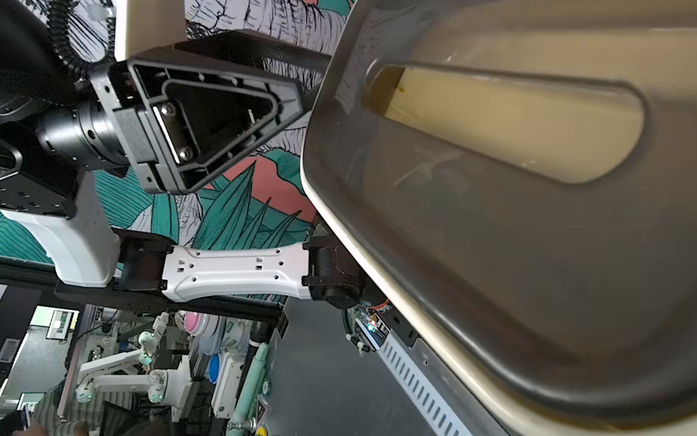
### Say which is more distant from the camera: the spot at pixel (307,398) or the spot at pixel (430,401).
the spot at pixel (307,398)

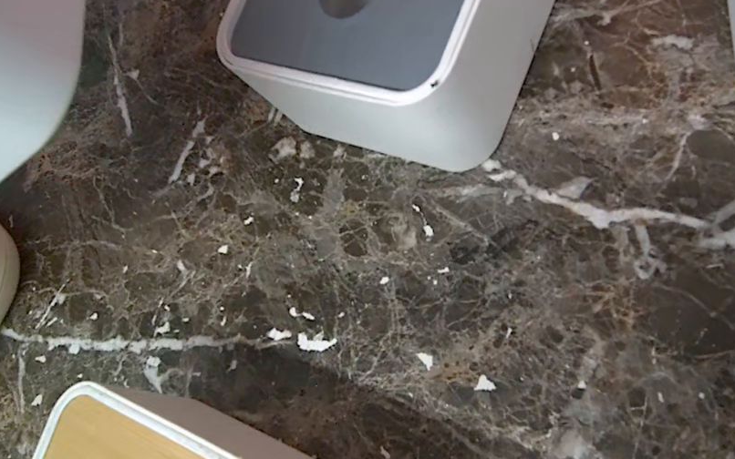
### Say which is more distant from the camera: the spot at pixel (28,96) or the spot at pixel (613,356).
the spot at pixel (613,356)

